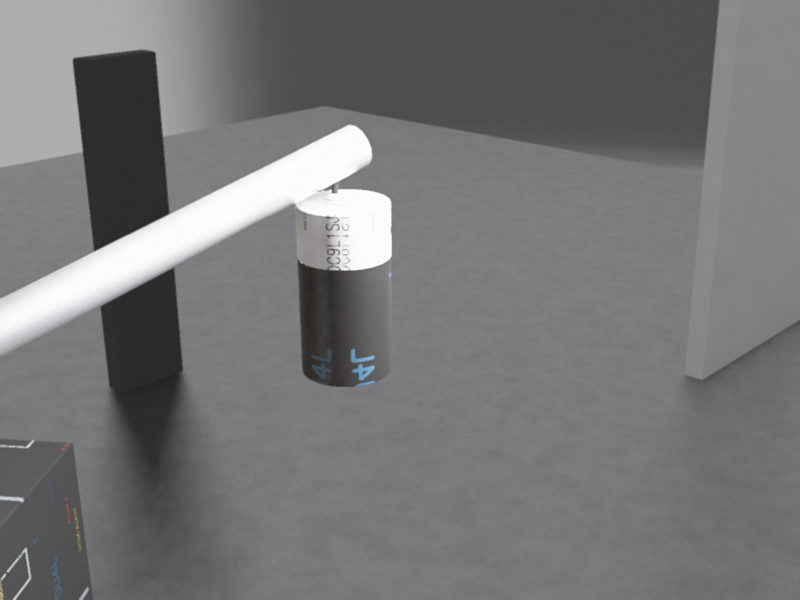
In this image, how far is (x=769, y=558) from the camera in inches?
83.24

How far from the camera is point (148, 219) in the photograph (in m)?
2.76

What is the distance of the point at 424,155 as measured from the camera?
536.1 centimetres

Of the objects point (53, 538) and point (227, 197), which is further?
point (53, 538)

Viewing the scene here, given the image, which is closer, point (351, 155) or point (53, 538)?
point (351, 155)

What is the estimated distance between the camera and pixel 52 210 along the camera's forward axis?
4482mm

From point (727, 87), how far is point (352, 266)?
2.51 metres

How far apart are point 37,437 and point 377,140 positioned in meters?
3.38

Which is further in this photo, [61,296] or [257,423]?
[257,423]

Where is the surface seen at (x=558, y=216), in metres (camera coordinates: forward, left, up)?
(4.341, -0.636, 0.335)

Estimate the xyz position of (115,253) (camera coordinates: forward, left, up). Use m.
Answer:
(0.255, 0.067, 0.011)

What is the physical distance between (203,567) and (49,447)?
1.61 m

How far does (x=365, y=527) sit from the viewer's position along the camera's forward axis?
222.9cm

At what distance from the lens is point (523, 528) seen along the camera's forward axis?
2.22 m

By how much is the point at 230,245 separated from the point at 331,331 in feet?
12.40

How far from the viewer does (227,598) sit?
6.589 ft

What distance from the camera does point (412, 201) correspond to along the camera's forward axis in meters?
4.57

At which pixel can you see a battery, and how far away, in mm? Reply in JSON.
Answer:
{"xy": [345, 287], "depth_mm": 290}
